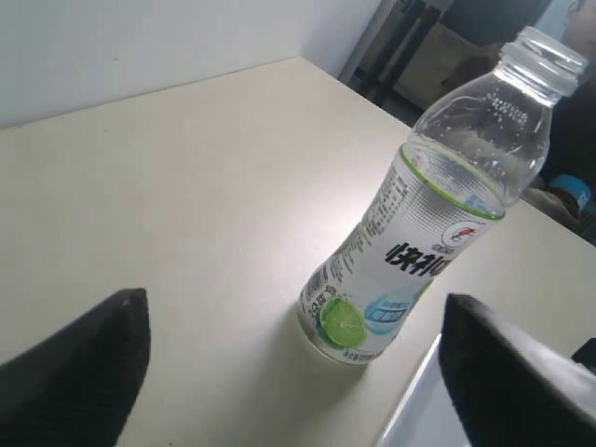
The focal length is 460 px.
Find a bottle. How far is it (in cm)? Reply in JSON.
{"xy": [475, 151], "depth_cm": 23.4}
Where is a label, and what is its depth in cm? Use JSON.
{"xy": [358, 297], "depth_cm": 28.3}
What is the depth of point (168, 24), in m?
0.433
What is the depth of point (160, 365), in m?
0.243
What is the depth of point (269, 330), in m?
0.298
